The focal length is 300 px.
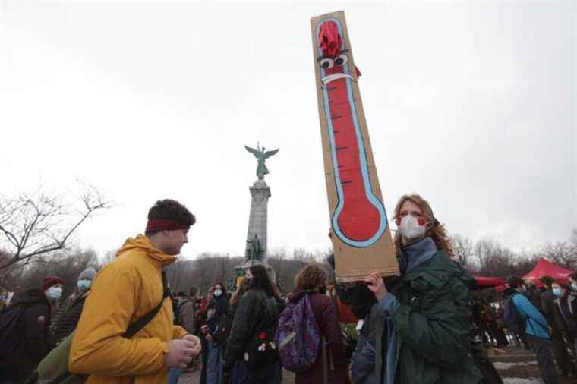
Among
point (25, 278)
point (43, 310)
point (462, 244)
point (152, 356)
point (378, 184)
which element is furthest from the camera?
point (462, 244)

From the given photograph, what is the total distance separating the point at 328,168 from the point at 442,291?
131 centimetres

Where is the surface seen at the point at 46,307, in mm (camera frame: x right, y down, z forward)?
(-2905, 1391, 3562)

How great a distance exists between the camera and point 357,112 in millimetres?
2807

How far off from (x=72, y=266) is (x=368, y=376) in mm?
47923

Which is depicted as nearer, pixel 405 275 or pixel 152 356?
pixel 152 356

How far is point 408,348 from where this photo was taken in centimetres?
190

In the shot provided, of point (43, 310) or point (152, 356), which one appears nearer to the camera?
point (152, 356)

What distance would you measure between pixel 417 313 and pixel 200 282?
6466 centimetres

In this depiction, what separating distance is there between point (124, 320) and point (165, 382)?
1.99ft

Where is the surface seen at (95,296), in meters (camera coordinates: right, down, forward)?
(-1.05, 0.57, 1.61)

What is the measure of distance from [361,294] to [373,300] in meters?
0.12

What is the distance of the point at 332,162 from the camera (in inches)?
105

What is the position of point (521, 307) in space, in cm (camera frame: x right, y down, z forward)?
(428, 212, 543)

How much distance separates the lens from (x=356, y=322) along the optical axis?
3.64 meters

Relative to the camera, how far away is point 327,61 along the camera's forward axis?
3041mm

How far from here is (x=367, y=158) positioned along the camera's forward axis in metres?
2.62

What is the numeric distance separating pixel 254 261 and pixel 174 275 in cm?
4618

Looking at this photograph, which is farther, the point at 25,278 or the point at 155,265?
the point at 25,278

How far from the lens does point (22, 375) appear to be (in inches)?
130

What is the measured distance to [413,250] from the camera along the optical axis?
2.18 metres

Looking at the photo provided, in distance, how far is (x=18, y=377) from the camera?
328 centimetres

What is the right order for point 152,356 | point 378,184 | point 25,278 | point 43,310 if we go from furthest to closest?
1. point 25,278
2. point 43,310
3. point 378,184
4. point 152,356
